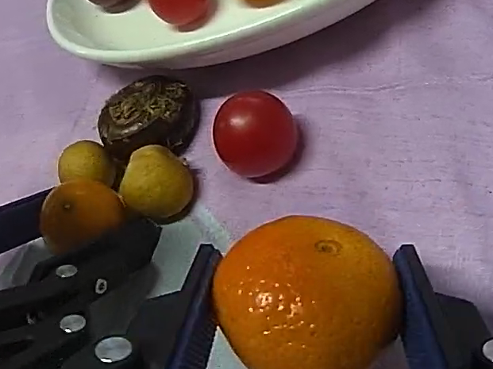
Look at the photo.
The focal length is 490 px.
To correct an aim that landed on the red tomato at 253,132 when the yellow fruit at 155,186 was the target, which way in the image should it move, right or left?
Left.

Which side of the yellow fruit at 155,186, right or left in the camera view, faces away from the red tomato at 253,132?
Left.

